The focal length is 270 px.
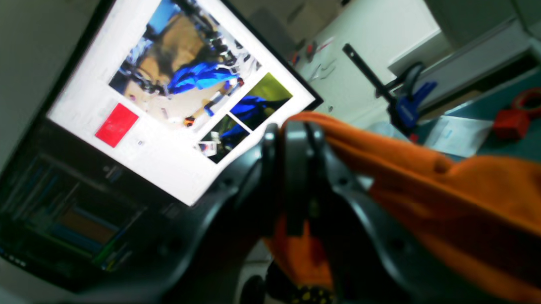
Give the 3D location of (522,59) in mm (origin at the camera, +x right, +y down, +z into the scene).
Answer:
(413, -152, 410)

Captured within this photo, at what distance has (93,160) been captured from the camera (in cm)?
52.9

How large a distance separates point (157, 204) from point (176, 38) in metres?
0.334

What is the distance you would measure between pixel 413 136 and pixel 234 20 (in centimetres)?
38.0

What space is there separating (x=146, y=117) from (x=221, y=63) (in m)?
0.169

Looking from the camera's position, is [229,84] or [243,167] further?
[229,84]

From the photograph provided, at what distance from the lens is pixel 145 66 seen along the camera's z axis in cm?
44.9

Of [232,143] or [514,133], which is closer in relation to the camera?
[514,133]

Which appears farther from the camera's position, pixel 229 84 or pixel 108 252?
pixel 108 252

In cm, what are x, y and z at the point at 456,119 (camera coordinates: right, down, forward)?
(33.0, -5.9, 45.5)

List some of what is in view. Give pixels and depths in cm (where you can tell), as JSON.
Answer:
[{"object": "monitor", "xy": [168, 104], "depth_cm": 48.2}, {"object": "t-shirt", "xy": [465, 194]}]

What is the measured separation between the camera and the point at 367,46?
0.929 metres

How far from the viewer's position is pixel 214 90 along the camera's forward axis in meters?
0.467

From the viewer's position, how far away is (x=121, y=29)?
421mm

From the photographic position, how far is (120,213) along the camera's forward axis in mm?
582

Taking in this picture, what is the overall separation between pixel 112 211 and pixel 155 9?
0.405 metres

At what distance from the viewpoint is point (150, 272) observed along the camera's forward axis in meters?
0.056

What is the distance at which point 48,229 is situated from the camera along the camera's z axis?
0.589m
